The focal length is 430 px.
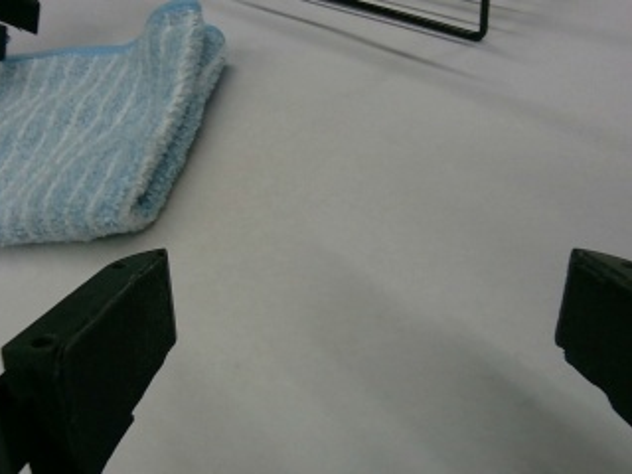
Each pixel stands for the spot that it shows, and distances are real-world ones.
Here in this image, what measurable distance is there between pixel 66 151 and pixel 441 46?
19.8cm

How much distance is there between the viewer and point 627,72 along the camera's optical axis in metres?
0.183

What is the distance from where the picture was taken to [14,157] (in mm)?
221

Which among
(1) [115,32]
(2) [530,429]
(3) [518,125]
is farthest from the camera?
(1) [115,32]

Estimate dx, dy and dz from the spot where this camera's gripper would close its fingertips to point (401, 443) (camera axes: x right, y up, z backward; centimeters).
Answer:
(1.3, -5.0, -0.9)

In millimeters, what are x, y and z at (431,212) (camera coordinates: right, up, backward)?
(45, 10, -164)

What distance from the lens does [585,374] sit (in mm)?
86

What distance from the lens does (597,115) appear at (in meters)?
0.173

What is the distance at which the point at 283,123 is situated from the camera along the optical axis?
0.715 feet

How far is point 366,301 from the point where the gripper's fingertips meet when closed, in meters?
0.040

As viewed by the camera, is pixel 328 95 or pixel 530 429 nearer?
pixel 530 429

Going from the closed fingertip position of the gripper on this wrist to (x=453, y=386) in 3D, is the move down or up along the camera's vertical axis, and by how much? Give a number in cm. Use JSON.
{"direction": "down", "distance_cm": 3.6}

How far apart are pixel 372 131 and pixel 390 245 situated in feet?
0.213

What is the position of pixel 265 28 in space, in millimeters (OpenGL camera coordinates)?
(-33, 136, -279)

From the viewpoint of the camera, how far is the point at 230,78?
0.254 meters

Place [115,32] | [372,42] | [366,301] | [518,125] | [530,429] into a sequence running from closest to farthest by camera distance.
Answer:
[530,429]
[366,301]
[518,125]
[372,42]
[115,32]

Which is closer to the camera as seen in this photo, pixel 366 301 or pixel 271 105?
pixel 366 301

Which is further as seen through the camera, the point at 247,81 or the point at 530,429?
the point at 247,81

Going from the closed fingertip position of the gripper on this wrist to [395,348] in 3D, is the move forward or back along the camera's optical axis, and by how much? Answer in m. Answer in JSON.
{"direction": "forward", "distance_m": 0.025}

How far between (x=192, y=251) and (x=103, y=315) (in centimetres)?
11.3

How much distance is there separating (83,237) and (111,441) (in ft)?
0.457

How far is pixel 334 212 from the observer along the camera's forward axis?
6.93 inches

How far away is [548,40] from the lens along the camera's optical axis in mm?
207

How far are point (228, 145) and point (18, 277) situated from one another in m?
0.114

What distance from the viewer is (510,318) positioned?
13.4cm

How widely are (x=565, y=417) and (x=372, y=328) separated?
0.196 ft

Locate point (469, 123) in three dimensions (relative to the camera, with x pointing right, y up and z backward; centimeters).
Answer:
(6.7, 5.0, -18.7)
